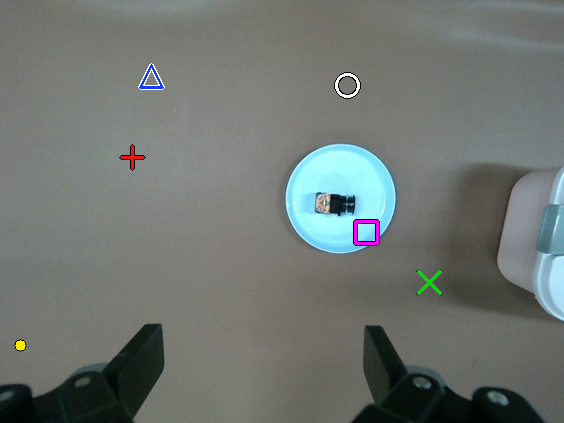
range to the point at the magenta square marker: 23.4 inches
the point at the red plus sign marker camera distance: 23.8 inches
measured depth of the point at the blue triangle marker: 23.5 inches
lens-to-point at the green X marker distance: 23.8 inches
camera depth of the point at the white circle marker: 23.2 inches
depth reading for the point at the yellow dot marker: 24.7 inches
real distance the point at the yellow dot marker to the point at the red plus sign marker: 16.1 inches
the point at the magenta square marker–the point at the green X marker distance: 5.7 inches
